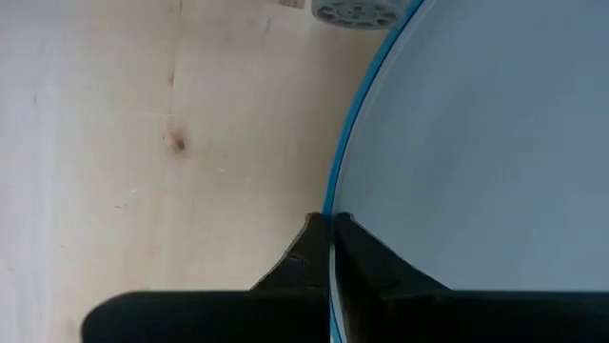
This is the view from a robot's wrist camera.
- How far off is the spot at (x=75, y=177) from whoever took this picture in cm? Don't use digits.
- Twelve centimetres.
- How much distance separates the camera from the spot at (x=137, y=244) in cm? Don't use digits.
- Thirteen centimetres.
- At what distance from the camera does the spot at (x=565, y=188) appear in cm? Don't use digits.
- Twelve centimetres.
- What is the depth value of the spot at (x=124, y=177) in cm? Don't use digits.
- Twelve centimetres.
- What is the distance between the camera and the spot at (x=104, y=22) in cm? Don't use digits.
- Eleven centimetres.
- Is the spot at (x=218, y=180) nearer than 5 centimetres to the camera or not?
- No.
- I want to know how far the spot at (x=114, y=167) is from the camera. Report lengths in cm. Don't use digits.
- Twelve centimetres.
